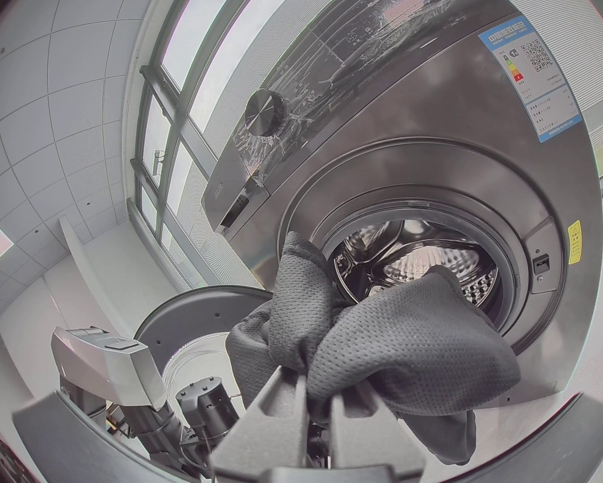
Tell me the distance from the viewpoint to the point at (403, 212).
195 millimetres
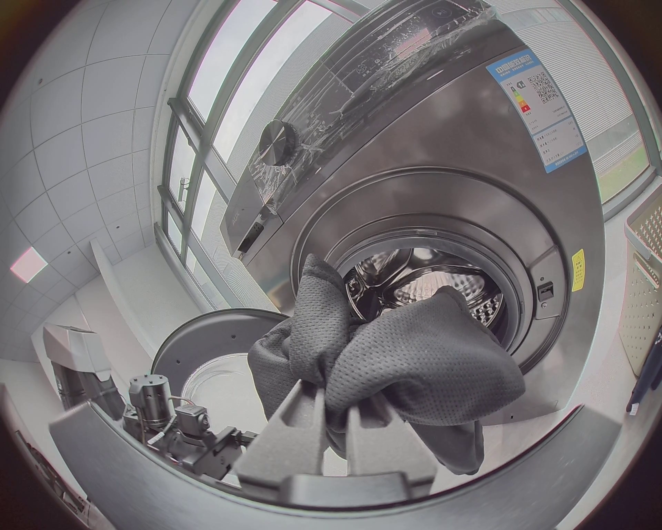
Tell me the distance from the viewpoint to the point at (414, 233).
190 millimetres
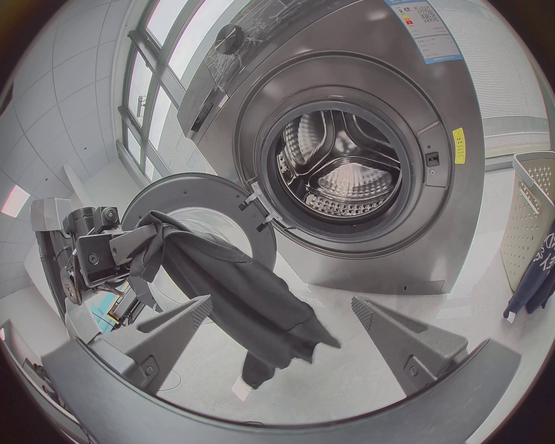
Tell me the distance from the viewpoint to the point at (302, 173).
631 millimetres
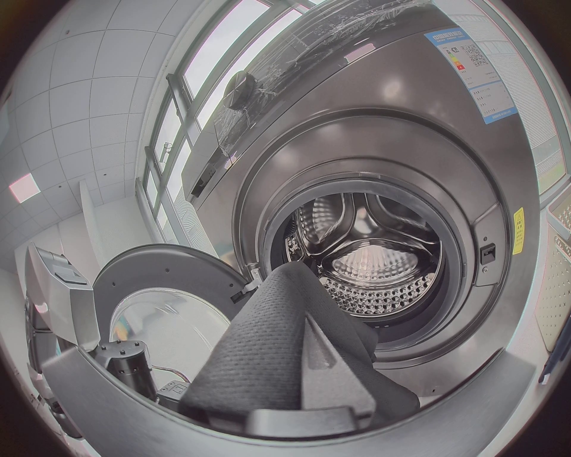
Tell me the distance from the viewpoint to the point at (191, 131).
1295 millimetres
